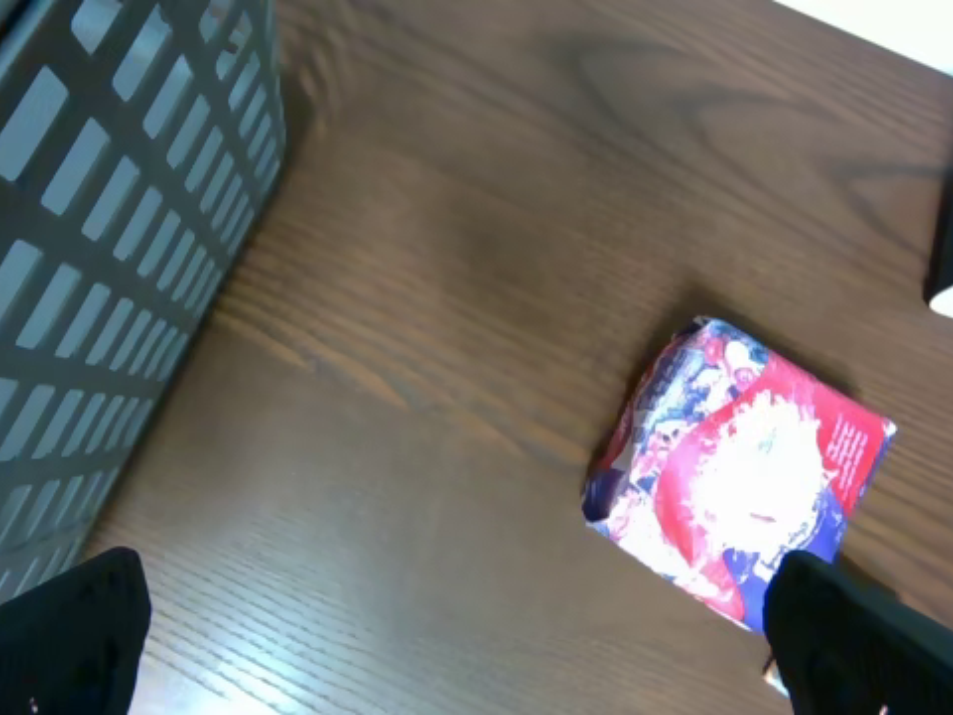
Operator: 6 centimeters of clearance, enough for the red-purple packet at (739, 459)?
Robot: no
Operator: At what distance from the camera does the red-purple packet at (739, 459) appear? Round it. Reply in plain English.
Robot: The z-distance from the camera to the red-purple packet at (739, 459) is 32 centimeters.
